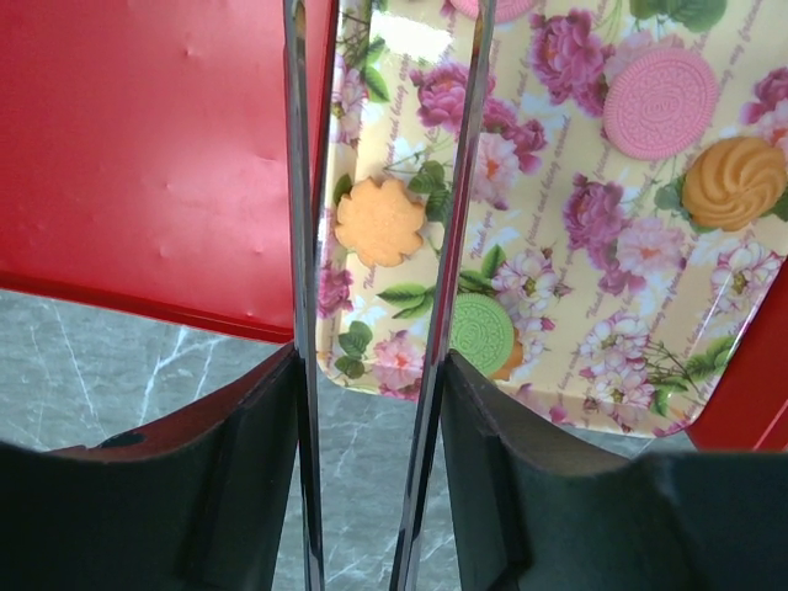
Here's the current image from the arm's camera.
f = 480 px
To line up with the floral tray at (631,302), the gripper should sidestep right.
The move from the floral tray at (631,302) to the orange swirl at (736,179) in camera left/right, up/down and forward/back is 3cm to the right, 5cm up and 4cm back.
